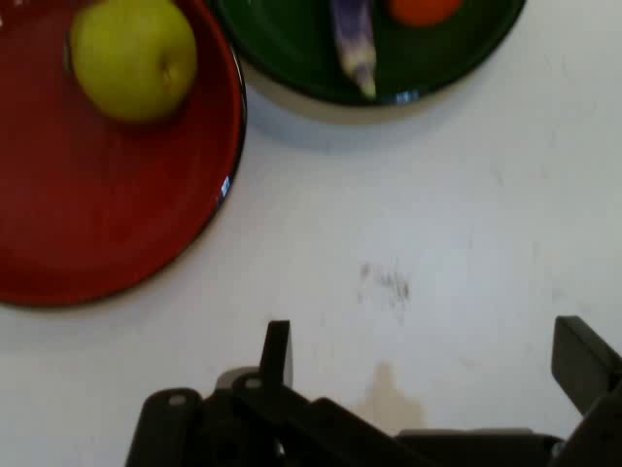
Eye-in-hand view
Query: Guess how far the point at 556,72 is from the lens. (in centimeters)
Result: 41.0 cm from the camera.
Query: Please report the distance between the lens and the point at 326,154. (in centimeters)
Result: Approximately 40.5 cm.
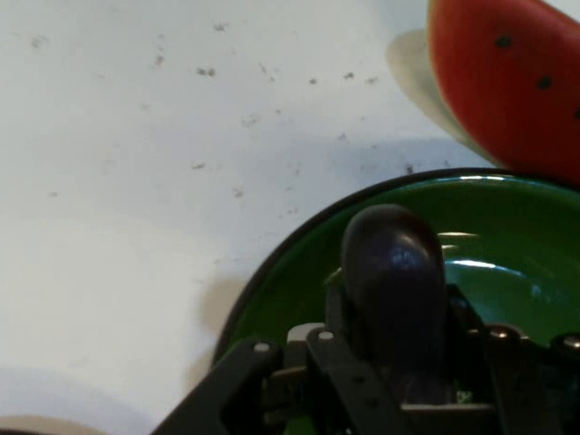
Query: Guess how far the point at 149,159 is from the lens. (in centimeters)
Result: 28.3 cm from the camera.
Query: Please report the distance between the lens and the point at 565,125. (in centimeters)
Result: Approximately 21.9 cm.
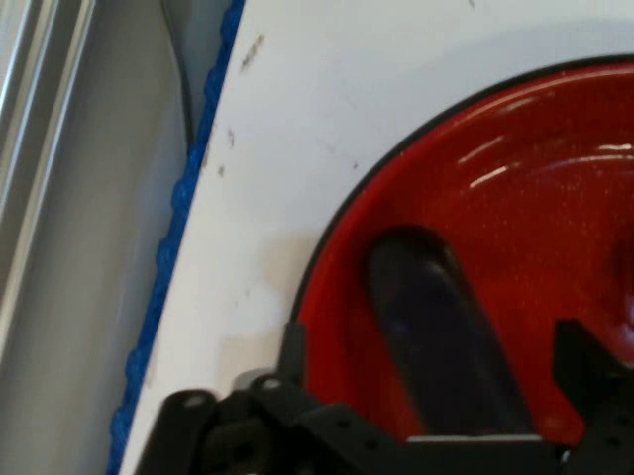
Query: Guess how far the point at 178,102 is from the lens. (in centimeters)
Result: 49.9 cm from the camera.
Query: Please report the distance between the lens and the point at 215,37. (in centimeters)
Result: Approximately 51.0 cm.
